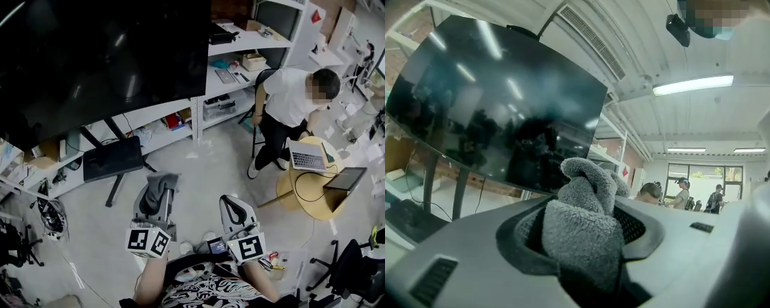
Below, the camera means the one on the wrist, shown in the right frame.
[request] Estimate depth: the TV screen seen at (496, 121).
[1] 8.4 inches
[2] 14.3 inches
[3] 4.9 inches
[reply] [2] 14.3 inches
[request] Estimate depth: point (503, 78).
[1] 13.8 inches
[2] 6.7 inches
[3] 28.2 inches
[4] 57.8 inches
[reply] [1] 13.8 inches
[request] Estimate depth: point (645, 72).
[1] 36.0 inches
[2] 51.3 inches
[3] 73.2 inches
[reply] [2] 51.3 inches
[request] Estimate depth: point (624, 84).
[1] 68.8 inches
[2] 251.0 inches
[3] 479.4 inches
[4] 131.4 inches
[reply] [1] 68.8 inches
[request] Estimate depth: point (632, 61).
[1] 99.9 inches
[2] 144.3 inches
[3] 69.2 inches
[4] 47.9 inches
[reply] [4] 47.9 inches
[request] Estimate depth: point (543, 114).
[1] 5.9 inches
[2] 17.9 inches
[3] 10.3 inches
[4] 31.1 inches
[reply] [2] 17.9 inches
